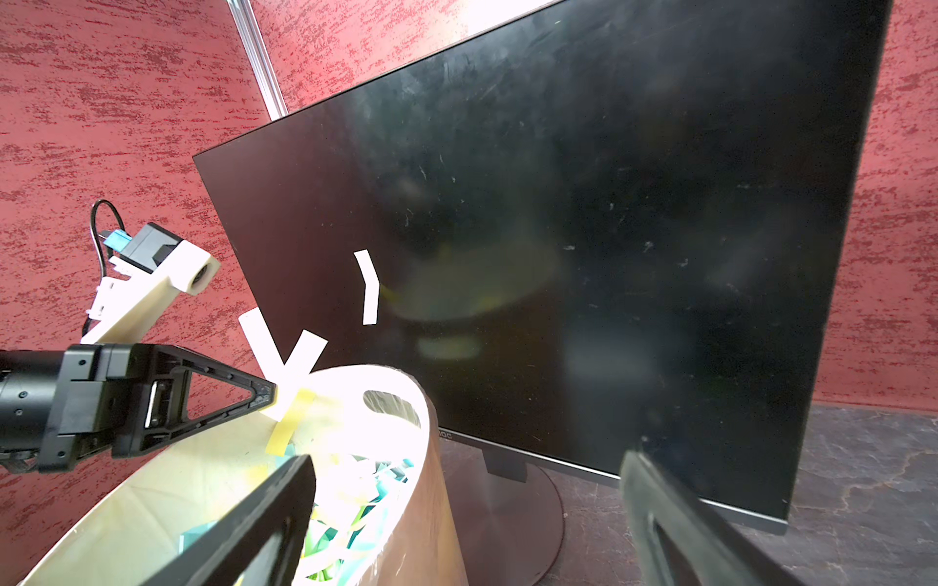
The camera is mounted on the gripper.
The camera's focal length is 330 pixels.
For alignment with the narrow yellow sticky note at pixel 288,424, would you move the gripper left or right? Answer in a sentence.
To line up with the narrow yellow sticky note at pixel 288,424, the gripper must shift left.
Project the fingertip-to-narrow yellow sticky note at pixel 288,424 vector onto the approach axis: how long is it? Answer in a sentence.
The narrow yellow sticky note at pixel 288,424 lies ahead of the gripper tips, along the gripper axis, by 19.7 cm.
